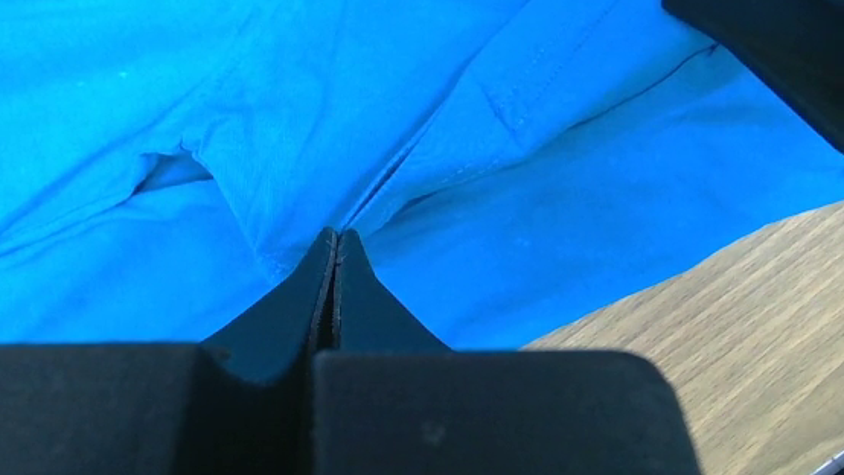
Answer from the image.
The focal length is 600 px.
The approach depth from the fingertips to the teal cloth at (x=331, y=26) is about 0.08 m.
